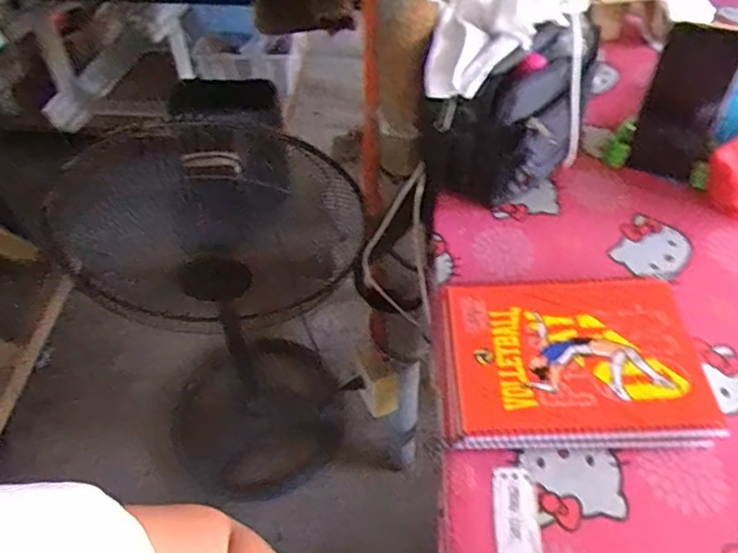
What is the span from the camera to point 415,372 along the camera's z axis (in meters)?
1.003

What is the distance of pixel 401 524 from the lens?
4.076 ft

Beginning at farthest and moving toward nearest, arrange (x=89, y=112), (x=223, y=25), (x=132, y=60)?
(x=132, y=60) > (x=89, y=112) > (x=223, y=25)

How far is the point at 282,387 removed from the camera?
1.478 metres

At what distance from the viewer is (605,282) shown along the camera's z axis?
553 millimetres

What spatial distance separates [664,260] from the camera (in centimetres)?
59.3

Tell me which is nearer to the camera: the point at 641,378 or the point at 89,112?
the point at 641,378

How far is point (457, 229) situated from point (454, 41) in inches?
7.19

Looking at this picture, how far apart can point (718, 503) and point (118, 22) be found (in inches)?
83.38

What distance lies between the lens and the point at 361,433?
1347 millimetres

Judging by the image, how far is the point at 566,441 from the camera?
0.461 m

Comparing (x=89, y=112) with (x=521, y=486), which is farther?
(x=89, y=112)

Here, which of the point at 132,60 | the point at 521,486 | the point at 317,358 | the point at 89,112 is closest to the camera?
the point at 521,486

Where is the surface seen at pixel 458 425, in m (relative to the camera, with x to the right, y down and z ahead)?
(0.071, 0.118, 0.473)

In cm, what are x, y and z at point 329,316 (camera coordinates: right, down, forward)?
(-10.7, 10.9, 161.4)

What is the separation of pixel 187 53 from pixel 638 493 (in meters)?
1.909

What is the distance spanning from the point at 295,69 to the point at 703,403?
1830 millimetres

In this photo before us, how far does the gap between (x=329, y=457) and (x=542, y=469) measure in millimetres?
936

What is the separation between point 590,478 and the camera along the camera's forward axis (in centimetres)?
45.9

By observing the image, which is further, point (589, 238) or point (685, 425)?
point (589, 238)

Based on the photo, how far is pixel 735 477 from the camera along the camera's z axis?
0.454 m

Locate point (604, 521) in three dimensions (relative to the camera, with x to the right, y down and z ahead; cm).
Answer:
(17.3, 18.0, 44.1)

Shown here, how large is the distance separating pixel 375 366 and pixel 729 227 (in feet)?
1.865
